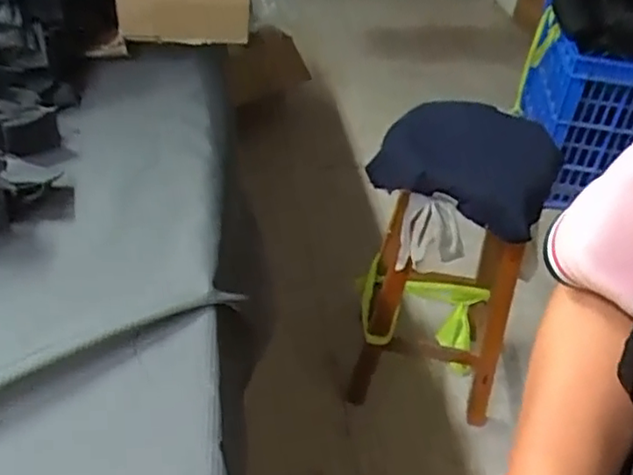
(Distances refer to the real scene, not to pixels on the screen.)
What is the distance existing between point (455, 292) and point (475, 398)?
22.8 centimetres

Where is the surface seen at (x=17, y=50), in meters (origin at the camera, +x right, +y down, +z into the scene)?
(-0.345, -0.216, 0.738)

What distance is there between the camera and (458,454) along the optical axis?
52.12 inches

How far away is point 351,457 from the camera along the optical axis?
1.337 m

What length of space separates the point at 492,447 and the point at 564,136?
86.6cm

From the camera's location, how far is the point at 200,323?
17.98 inches

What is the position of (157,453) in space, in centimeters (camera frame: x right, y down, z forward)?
(-9.6, 13.0, 38.6)

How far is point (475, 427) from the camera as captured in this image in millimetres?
1376

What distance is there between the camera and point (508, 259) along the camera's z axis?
109.8cm

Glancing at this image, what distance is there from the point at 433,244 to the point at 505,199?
0.456 feet

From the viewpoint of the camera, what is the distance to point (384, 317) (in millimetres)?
1197

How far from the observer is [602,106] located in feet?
5.498

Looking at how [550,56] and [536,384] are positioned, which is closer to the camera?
[536,384]

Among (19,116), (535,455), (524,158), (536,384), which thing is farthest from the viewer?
(524,158)

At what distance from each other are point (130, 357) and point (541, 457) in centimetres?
27.4

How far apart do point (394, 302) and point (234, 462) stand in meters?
0.469

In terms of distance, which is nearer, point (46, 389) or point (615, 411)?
point (615, 411)

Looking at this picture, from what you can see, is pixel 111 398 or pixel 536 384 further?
pixel 111 398

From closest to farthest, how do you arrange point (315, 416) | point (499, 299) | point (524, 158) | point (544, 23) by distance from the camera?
point (524, 158) → point (499, 299) → point (315, 416) → point (544, 23)

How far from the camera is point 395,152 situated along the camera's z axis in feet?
3.310

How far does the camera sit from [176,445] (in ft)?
1.278

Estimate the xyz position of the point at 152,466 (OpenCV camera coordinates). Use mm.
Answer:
(-98, 136, 381)

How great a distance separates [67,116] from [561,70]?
1.374 metres
